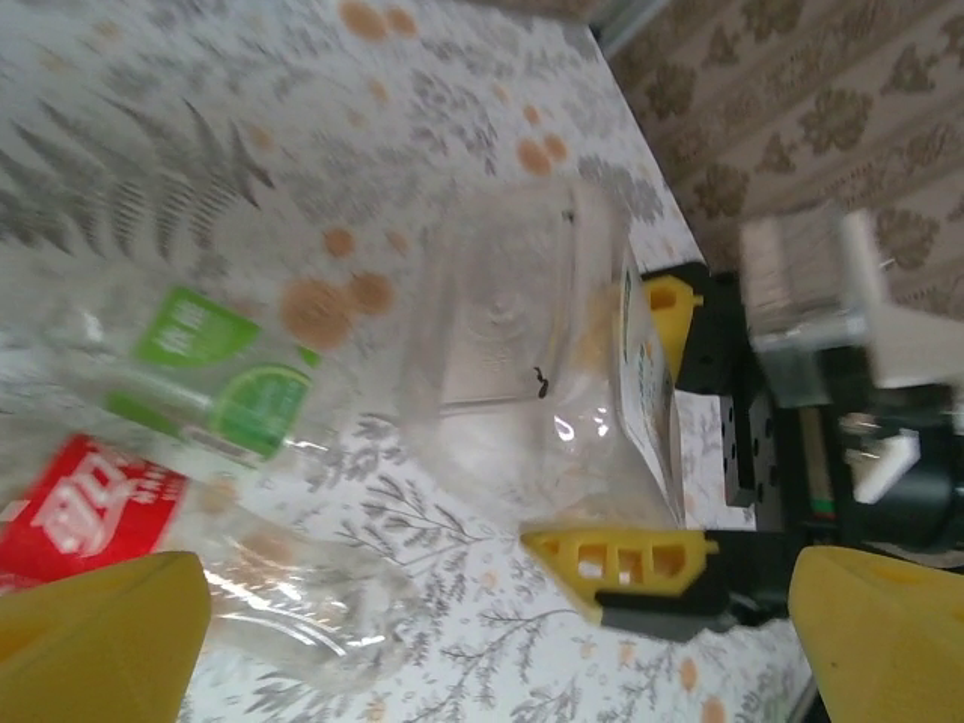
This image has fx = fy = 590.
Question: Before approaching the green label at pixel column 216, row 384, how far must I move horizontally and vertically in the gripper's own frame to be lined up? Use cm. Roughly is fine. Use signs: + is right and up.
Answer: -12, -5

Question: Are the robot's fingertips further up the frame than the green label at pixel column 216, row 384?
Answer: no

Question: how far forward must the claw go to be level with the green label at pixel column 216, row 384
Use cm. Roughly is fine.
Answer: 15

